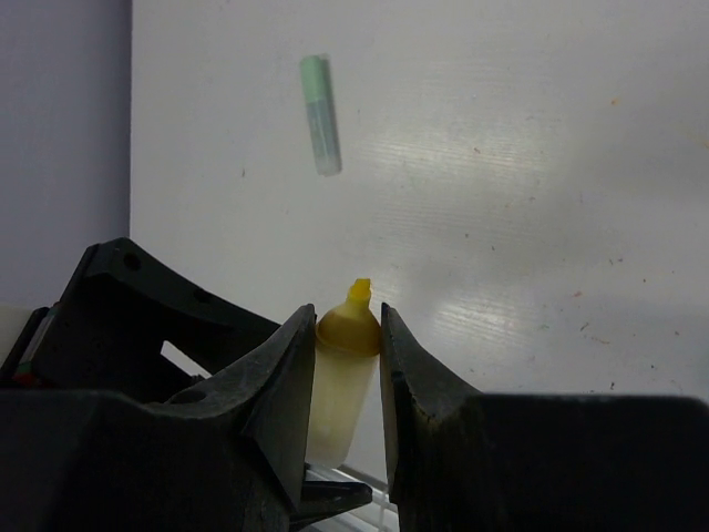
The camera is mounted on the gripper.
Range to point (221, 299)?
Options: 36 centimetres | 11 centimetres | 20 centimetres | 66 centimetres
Answer: 20 centimetres
For the log: distance between point (304, 151) and point (647, 62)?
Options: 31 centimetres | 51 centimetres | 131 centimetres | 82 centimetres
Answer: 31 centimetres
Point (547, 298) and point (221, 299): distance?
Options: 8 centimetres | 28 centimetres | 52 centimetres | 15 centimetres
Answer: 28 centimetres
Which is at less depth: point (547, 298) or point (173, 60)?
Options: point (547, 298) | point (173, 60)
Answer: point (547, 298)
does the camera sit more than 100 centimetres from point (95, 206)
Options: No | Yes
Answer: No
Which of these is closer to the viewer: point (647, 62) or point (304, 151)?
Options: point (304, 151) | point (647, 62)
Answer: point (647, 62)
In this picture, how far from the camera is point (593, 78)?
Options: 18 centimetres | 33 centimetres
Answer: 33 centimetres
